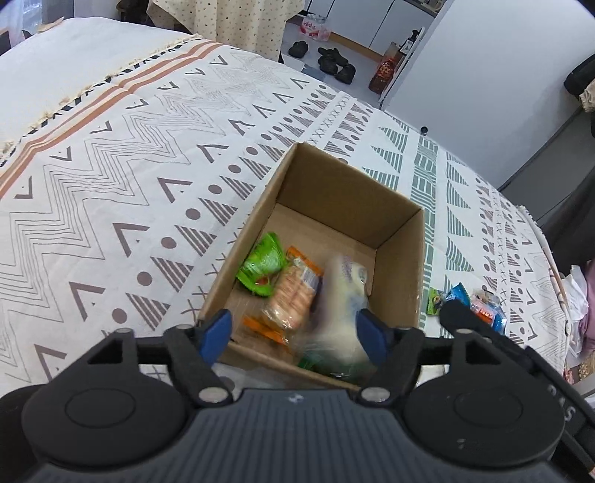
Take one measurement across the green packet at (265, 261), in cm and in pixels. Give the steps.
Actual size ≈ 5.9 cm
Endpoints: (250, 291), (278, 238)
Apparent size = √((278 − 250)² + (291 − 238)²) = 60 px
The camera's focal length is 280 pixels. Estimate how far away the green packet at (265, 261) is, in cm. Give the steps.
Distance = focal length × actual size / apparent size = 280 × 5.9 / 60 = 27.5 cm
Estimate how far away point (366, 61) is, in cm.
196.9
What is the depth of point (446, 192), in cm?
48.7
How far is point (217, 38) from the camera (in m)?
0.645
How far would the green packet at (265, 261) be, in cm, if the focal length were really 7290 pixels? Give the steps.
Distance = focal length × actual size / apparent size = 7290 × 5.9 / 60 = 716.9 cm
